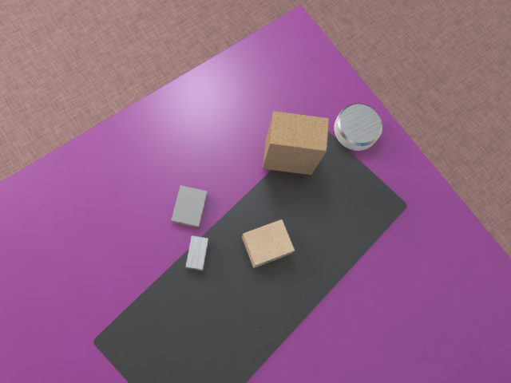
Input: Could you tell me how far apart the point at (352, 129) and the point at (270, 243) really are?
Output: Approx. 10.3 inches.
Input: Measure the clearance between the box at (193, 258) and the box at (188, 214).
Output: Approx. 0.7 inches.
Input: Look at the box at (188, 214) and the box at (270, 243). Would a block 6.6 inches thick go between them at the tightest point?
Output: No.
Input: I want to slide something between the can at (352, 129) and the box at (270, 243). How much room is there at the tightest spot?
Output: Approx. 7.6 inches.
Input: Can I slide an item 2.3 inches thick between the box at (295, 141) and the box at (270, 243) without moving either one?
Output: Yes.
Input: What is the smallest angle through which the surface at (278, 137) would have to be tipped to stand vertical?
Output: Approx. 90 deg.
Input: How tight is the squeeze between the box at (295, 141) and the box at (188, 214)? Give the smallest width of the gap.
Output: Approx. 4.3 inches.
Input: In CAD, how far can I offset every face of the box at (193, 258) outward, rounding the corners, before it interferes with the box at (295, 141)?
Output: Approx. 6.5 inches.
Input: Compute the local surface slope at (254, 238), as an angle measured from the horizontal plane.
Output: Approx. 0 deg.
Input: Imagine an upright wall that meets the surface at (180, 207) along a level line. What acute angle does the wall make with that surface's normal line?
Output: Approx. 0 deg.
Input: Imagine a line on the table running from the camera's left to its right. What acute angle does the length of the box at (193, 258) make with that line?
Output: Approx. 81 deg.
